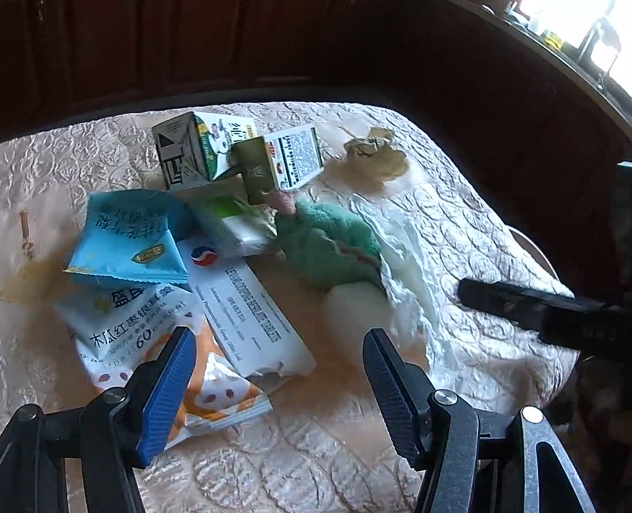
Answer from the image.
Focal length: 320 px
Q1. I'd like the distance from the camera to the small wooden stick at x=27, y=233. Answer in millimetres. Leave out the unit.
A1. 190

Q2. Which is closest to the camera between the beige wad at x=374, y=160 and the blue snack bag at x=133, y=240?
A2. blue snack bag

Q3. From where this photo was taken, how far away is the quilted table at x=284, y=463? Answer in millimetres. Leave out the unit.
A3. 158

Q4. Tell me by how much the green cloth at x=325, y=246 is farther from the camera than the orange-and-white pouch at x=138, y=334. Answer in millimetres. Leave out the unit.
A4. 45

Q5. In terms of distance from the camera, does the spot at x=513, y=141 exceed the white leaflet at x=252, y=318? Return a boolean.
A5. true

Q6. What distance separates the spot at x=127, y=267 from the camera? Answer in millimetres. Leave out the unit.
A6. 161

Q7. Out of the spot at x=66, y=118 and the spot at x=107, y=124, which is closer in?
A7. spot at x=107, y=124

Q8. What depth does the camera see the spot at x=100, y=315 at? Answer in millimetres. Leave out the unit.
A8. 162

